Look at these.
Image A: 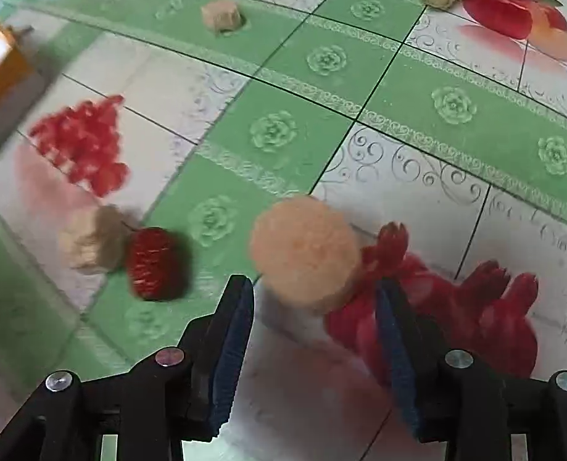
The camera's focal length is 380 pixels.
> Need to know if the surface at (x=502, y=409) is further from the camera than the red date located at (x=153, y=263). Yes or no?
No
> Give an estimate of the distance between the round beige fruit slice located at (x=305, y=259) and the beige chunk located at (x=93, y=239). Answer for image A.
I'd say 82 millimeters.
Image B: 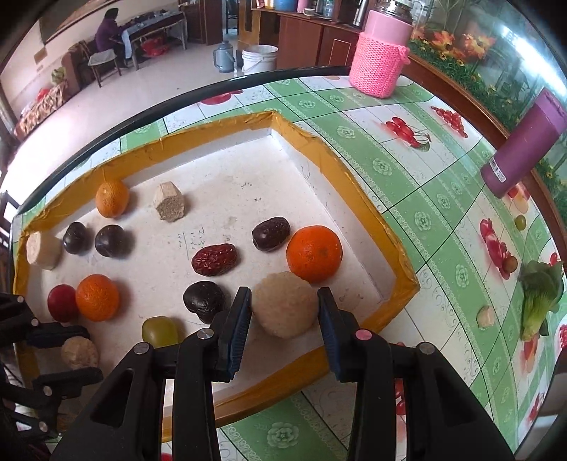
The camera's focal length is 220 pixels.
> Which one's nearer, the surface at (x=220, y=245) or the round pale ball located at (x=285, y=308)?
The round pale ball located at (x=285, y=308), by the look of it.
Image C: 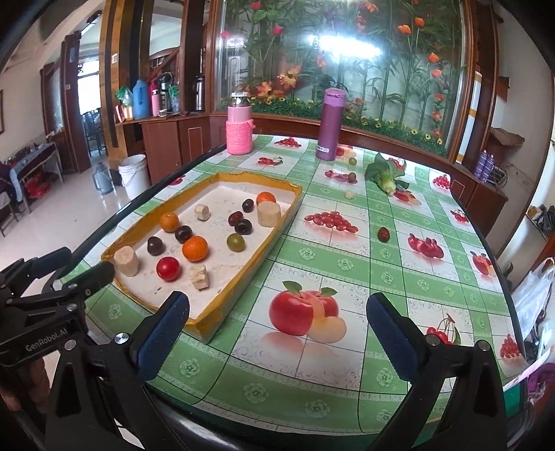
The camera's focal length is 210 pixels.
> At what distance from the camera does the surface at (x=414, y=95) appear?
Close to 979 millimeters.
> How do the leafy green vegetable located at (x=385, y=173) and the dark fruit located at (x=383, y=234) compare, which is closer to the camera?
The closer one is the dark fruit.
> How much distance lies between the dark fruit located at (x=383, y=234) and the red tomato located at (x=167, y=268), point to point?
Roughly 329 millimeters.
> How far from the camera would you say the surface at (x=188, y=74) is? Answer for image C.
Roughly 1210 millimeters from the viewpoint.
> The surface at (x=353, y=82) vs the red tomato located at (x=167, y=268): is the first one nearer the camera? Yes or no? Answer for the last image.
No
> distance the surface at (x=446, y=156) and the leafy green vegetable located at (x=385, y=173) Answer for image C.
Roughly 1176 millimeters in a straight line.
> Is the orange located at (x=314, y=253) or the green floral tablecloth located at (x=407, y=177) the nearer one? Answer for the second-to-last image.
Looks like the orange.
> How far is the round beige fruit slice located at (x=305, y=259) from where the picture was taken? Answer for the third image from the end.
Somewhere near 117 millimeters.
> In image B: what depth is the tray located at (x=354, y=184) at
Approximately 126 millimeters.
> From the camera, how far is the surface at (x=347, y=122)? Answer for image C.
Close to 1209 millimeters.
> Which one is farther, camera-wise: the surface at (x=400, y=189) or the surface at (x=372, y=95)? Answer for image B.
The more distant is the surface at (x=372, y=95).
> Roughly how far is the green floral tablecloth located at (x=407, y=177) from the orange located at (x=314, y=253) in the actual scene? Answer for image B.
roughly 153 millimeters
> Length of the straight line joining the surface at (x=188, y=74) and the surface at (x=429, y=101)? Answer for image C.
Approximately 1768 millimeters.
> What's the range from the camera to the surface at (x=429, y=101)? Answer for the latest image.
963 millimeters, roughly.
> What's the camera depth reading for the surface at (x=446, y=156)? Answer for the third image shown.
1080 millimeters, roughly.
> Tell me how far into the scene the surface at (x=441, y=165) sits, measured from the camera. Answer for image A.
Around 151 millimeters.
